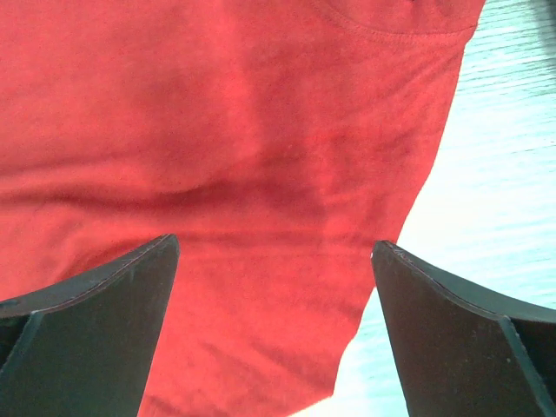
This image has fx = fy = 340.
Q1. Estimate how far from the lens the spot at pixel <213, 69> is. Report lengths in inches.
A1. Approx. 7.6in

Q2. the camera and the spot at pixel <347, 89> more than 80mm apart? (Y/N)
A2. Y

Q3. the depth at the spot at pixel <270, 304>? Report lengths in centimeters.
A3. Approx. 22.5cm

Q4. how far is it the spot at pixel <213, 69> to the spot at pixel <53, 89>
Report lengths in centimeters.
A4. Approx. 9.2cm

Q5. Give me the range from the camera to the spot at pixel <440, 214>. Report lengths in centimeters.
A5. Approx. 21.5cm

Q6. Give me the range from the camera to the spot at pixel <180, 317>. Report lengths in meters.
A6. Approx. 0.226m

